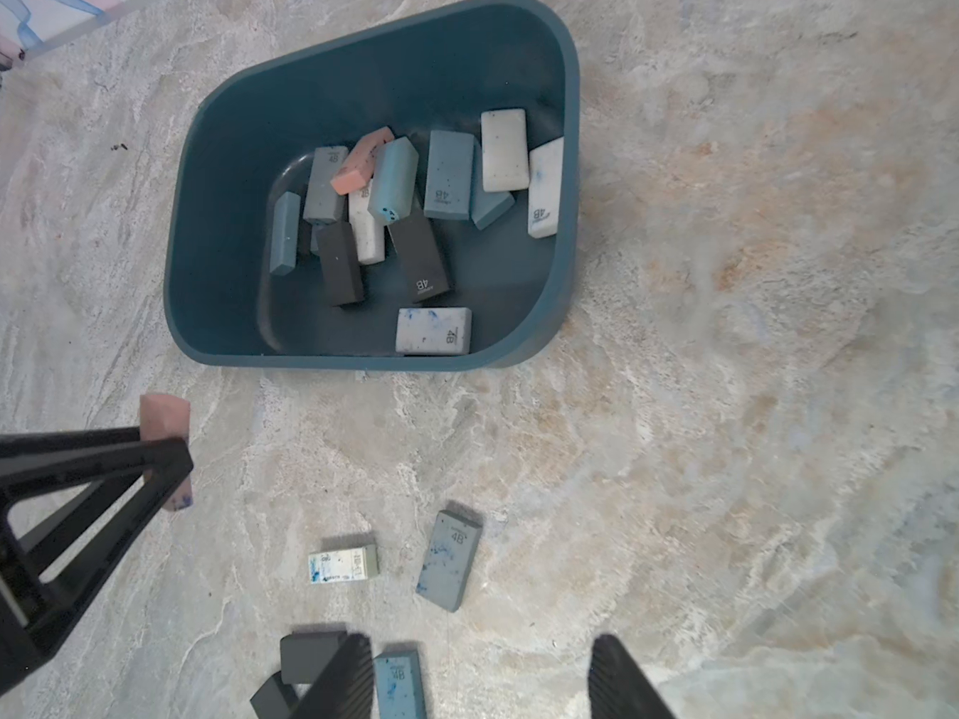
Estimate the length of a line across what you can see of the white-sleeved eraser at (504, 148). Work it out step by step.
Actual size ≈ 4.5 cm
Edge pixels: (503, 110), (506, 190)
Size in pixels = √((506 − 503)² + (190 − 110)²) = 80 px
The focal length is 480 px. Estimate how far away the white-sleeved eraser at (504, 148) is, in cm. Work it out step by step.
Depth = focal length × actual size / size in pixels = 480 × 4.5 / 80 = 27.0 cm
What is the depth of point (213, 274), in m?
0.306
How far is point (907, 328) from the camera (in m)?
0.201
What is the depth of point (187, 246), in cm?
29.3
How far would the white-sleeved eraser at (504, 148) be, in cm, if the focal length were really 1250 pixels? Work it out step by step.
Depth = focal length × actual size / size in pixels = 1250 × 4.5 / 80 = 70.3 cm
